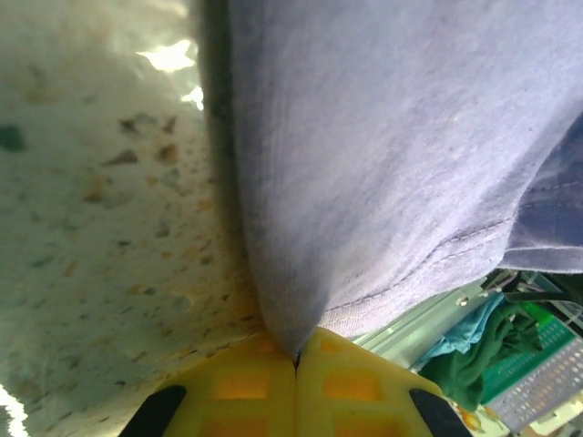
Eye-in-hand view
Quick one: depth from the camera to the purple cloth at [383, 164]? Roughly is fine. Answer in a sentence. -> The camera is 63 millimetres from the purple cloth at [383, 164].
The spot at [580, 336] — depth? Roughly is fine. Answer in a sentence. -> The depth is 634 millimetres.
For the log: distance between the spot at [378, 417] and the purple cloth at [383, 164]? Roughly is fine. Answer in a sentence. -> That's roughly 42 millimetres.
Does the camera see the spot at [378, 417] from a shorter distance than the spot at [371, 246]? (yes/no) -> Yes.
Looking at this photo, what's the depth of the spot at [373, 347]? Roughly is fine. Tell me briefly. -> Roughly 218 millimetres from the viewpoint.
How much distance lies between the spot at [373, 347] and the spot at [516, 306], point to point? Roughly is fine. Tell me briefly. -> ~617 millimetres
